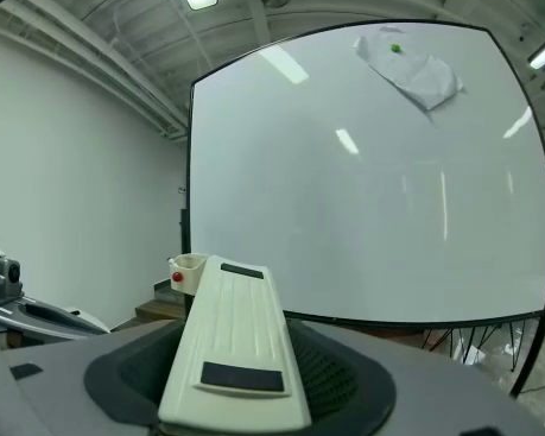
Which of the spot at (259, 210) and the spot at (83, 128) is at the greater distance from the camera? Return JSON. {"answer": "spot at (83, 128)"}
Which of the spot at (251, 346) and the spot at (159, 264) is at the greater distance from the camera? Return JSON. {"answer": "spot at (159, 264)"}
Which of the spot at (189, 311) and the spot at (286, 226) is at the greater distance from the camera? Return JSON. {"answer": "spot at (189, 311)"}
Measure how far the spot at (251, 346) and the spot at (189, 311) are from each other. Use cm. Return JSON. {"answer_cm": 68.4}
